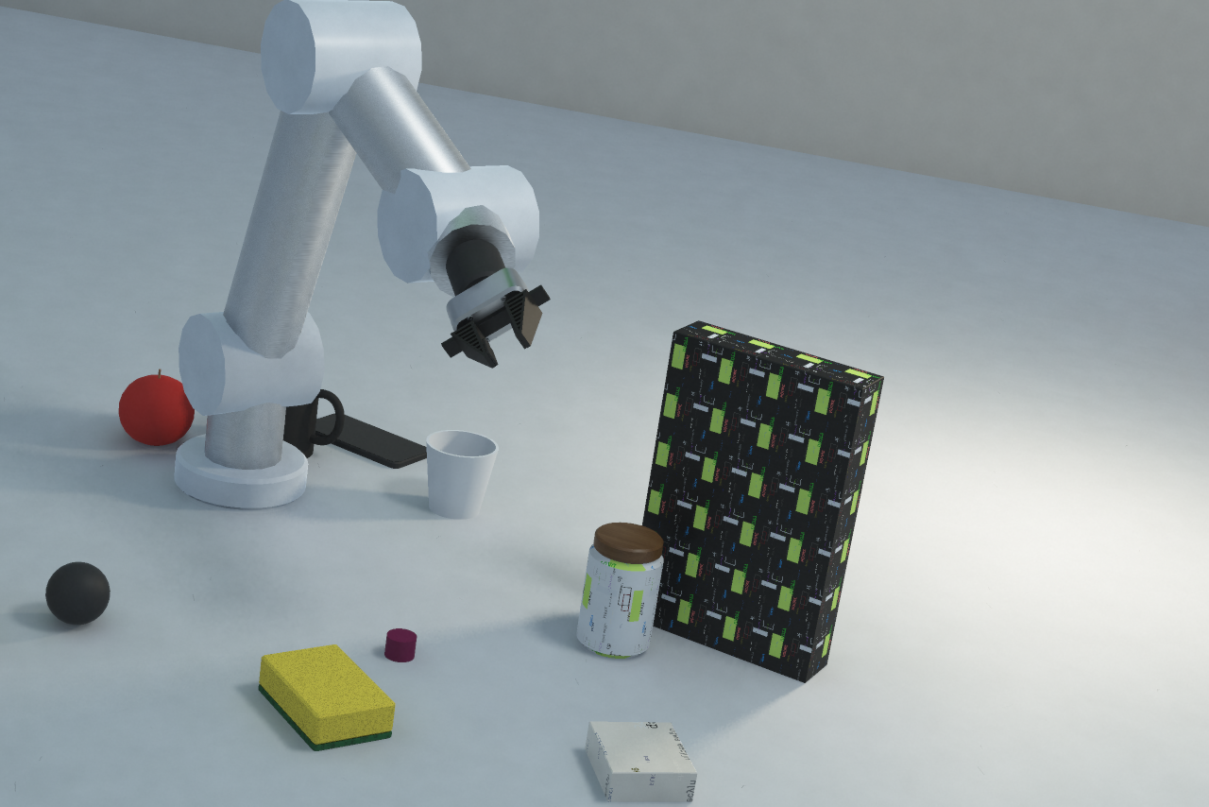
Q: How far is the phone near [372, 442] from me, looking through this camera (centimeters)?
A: Approximately 240 cm
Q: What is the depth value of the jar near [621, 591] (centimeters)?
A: Approximately 196 cm
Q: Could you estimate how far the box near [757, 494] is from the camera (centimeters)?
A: Approximately 198 cm
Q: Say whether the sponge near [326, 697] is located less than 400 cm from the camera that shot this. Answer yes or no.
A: Yes
